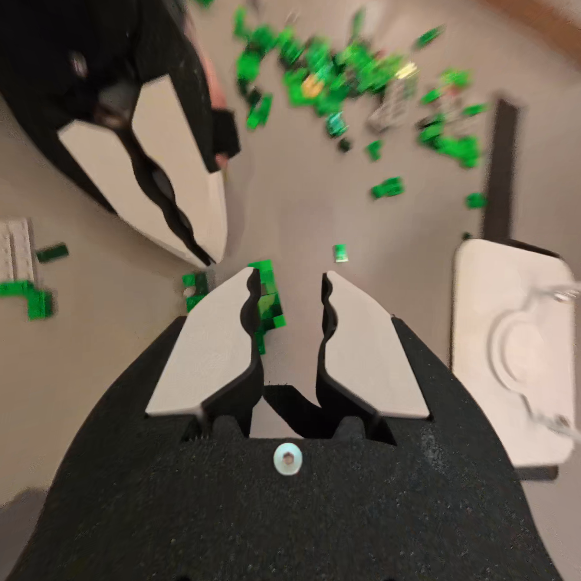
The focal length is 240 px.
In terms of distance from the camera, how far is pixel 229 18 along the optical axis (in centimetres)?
20.9

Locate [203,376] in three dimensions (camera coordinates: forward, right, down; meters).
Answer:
(0.070, -0.025, 0.025)

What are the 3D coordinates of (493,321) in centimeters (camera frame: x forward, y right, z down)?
(25.5, 21.2, 3.3)

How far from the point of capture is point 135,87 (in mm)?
120

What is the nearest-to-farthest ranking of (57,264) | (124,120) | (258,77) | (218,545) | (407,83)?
(218,545), (124,120), (57,264), (258,77), (407,83)

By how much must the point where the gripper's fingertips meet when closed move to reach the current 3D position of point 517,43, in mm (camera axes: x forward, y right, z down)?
(157, 280, -295)

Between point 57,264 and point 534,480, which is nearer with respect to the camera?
point 57,264

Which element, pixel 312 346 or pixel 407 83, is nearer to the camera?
pixel 312 346

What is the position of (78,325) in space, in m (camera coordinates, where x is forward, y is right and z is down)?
(0.167, -0.145, 0.024)

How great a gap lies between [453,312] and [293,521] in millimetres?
264

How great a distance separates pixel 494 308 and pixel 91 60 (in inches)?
13.98

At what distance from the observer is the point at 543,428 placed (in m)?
0.258

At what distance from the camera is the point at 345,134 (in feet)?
0.757

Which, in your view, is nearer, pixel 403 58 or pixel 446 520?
pixel 446 520

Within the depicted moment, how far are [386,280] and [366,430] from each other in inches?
7.37

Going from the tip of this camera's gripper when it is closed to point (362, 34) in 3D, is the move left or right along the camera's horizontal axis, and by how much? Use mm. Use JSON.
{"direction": "right", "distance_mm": 71}

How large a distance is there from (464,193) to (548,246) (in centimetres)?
13.3

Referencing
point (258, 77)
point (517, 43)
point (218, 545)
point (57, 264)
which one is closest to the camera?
point (218, 545)

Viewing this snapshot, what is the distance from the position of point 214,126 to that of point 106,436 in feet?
0.487

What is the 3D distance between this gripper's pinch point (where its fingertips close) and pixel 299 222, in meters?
0.086

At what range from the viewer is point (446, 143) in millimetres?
255

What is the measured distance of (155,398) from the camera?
0.064 metres

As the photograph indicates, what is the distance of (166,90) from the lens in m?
0.108

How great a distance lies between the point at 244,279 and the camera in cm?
11.5

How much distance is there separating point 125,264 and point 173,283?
0.035 metres

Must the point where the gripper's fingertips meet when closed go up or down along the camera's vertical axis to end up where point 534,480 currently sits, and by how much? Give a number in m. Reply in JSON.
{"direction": "down", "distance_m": 0.207}

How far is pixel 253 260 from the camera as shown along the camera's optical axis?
0.659 feet
